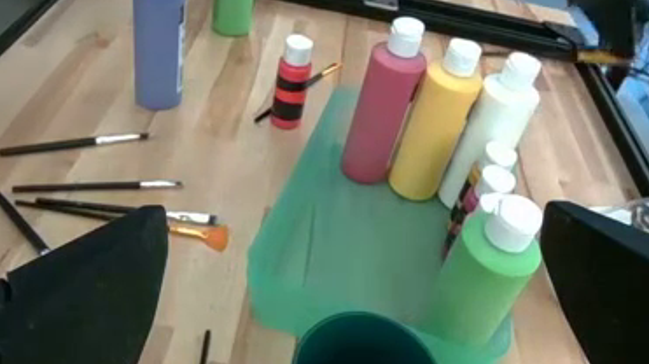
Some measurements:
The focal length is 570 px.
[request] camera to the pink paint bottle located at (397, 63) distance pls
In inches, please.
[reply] about 18.8in
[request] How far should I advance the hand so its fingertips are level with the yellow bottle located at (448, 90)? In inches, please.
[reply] about 14.2in
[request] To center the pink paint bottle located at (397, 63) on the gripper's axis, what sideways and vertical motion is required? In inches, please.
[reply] 2.3in right, then 2.2in down
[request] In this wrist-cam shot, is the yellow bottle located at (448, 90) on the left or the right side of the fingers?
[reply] right
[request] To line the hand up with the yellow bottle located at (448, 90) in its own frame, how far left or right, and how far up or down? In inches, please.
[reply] 3.9in right, then 3.0in down
